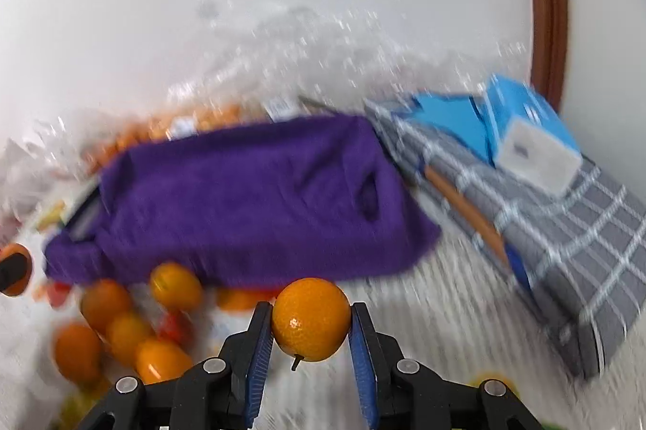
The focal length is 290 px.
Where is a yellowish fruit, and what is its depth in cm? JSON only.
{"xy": [312, 310], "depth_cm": 10.5}
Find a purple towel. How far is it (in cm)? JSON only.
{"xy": [272, 203], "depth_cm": 25.9}
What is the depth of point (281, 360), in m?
0.159
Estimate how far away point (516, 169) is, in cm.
21.7
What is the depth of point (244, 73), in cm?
40.2
